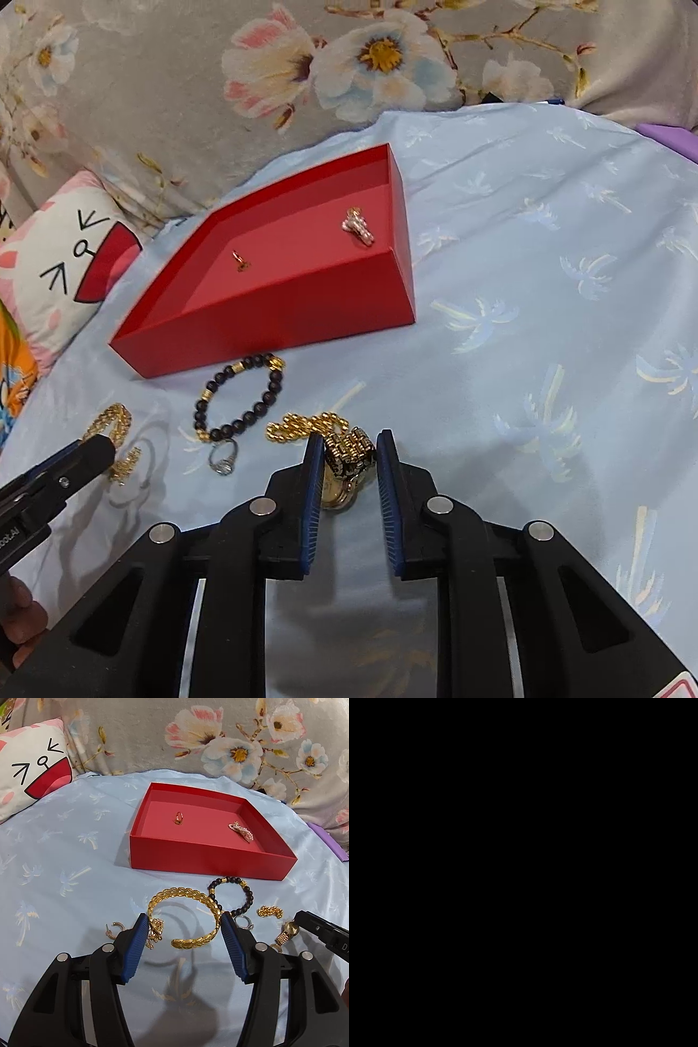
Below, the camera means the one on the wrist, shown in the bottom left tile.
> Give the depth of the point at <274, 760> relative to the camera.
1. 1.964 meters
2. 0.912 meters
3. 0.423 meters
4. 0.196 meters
3.
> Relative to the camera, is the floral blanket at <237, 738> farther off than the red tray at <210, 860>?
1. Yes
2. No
1.
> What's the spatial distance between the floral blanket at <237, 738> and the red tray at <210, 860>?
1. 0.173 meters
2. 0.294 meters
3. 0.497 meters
3.
